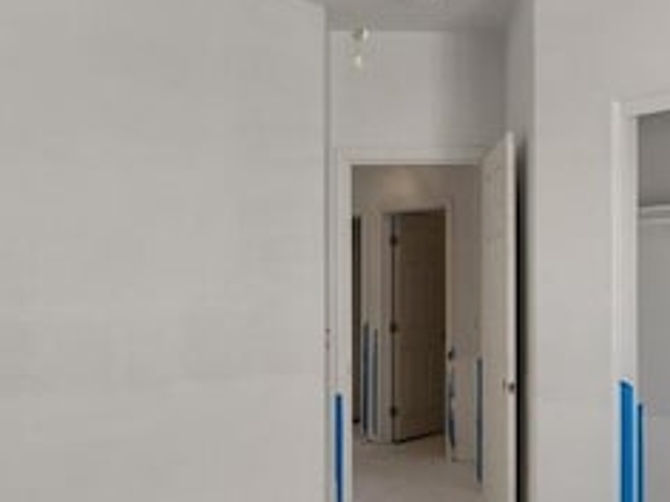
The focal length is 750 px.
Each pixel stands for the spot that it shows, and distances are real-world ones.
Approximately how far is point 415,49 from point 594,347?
1980 mm

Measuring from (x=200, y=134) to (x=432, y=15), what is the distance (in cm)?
134

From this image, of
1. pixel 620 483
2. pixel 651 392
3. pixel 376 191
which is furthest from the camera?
pixel 376 191

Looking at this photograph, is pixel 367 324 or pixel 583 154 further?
pixel 367 324

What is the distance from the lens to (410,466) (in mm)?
5545

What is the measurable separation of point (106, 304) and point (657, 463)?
8.19ft

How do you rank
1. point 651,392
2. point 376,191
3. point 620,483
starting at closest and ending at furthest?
1. point 620,483
2. point 651,392
3. point 376,191

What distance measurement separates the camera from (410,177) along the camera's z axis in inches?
248

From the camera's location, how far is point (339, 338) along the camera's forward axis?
3985 millimetres

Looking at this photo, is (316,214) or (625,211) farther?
(316,214)

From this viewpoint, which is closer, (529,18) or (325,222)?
(529,18)

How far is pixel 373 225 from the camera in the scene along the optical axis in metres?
6.53

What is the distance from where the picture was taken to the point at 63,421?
290 cm

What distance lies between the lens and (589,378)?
2796 millimetres

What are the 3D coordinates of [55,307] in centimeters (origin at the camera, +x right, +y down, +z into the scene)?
(-102, 22, 291)

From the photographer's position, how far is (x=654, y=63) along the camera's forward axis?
265 cm

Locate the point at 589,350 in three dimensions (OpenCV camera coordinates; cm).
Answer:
(99, 39, 280)

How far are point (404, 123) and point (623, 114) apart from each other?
4.78ft

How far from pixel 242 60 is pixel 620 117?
66.1 inches

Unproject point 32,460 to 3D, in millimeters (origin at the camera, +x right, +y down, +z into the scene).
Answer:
(-1081, 772, 2814)

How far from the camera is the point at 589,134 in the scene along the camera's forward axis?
2.85 metres

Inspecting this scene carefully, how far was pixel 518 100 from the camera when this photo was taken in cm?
347

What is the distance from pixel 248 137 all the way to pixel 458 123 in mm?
1177
